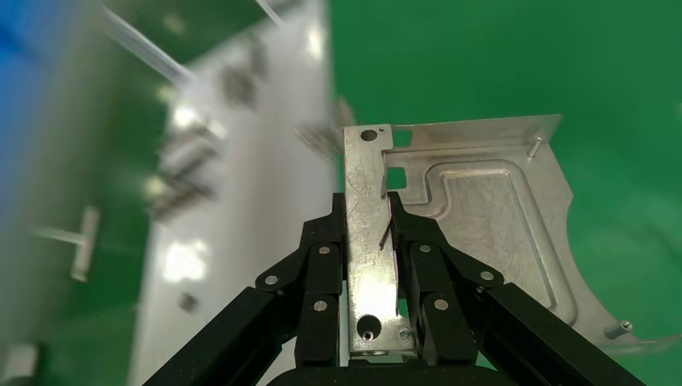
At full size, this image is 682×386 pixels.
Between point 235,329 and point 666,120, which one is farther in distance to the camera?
point 666,120

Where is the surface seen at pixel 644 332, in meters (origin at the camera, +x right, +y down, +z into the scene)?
(0.202, 0.090, 0.231)

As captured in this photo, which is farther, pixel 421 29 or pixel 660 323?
pixel 421 29

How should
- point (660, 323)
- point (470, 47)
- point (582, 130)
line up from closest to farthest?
point (660, 323) < point (582, 130) < point (470, 47)

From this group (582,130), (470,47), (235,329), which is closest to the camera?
(235,329)

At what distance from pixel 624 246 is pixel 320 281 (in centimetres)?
25.5

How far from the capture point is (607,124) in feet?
0.924

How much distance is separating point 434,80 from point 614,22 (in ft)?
0.518

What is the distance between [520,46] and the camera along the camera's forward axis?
33.6cm

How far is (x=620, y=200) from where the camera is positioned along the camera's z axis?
10.26 inches

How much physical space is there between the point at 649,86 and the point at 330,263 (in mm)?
317

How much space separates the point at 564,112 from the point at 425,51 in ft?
0.512

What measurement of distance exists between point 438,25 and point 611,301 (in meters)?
0.311

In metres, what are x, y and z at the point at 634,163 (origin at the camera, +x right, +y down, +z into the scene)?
(0.224, -0.026, 0.264)

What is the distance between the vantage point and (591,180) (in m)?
0.273

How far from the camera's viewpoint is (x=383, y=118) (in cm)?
37.7

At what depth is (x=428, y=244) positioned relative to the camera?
0.399ft

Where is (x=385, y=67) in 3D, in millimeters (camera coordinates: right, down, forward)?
(50, -148, 399)

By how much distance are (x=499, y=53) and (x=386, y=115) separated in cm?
12.5

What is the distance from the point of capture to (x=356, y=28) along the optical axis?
0.438m

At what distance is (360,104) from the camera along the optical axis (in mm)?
396

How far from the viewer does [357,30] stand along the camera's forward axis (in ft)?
1.434

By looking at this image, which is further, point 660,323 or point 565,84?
point 565,84
